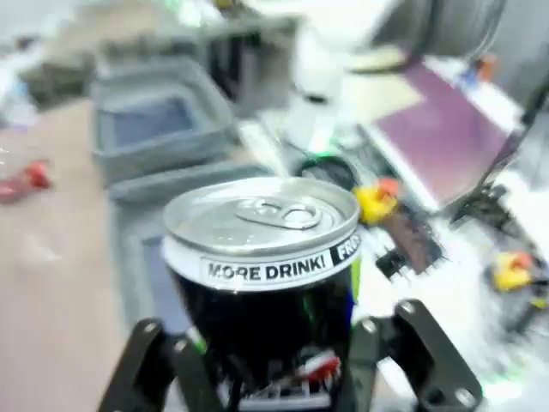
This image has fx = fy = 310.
Q1. The point at (x=117, y=160) closer than 1000 millimetres to the lens? Answer yes or no.
A1. yes

Q2. From where the camera is, is the point at (x=50, y=116) the more distant one compared to the point at (x=267, y=233)? Answer yes or no.
A2. yes

Q3. Which has the larger depth value, the point at (x=280, y=240) or the point at (x=485, y=157)?
A3. point at (x=485, y=157)

